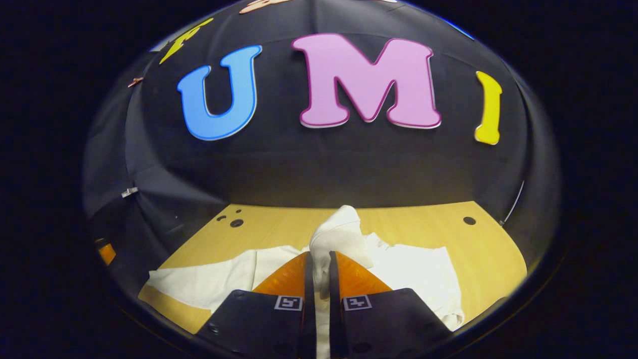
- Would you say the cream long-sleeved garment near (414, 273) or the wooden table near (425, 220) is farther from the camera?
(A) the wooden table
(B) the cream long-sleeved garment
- (A) the wooden table
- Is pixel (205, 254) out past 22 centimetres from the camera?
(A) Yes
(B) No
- (A) Yes
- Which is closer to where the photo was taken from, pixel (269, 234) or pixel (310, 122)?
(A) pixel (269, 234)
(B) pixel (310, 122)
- (B) pixel (310, 122)
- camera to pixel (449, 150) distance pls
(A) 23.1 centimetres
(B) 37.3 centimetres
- (B) 37.3 centimetres
